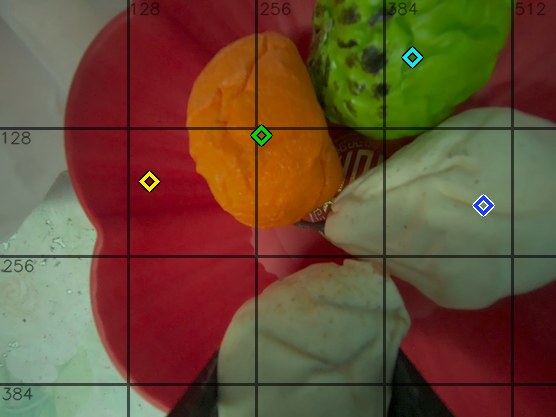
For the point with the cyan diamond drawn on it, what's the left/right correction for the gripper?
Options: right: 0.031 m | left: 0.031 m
right: 0.031 m
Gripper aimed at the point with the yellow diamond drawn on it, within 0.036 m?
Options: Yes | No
No
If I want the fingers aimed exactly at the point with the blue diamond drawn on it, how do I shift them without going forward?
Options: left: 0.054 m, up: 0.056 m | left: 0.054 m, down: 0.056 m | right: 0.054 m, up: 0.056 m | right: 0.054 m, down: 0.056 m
right: 0.054 m, up: 0.056 m
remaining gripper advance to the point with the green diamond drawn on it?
0.018 m
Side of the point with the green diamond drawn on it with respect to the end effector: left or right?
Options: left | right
left
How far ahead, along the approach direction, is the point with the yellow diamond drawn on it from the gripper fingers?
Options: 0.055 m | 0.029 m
0.055 m
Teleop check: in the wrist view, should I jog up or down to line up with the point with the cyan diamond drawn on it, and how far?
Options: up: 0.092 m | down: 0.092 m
up: 0.092 m
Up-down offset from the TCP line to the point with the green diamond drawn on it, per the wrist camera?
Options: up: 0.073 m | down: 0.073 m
up: 0.073 m
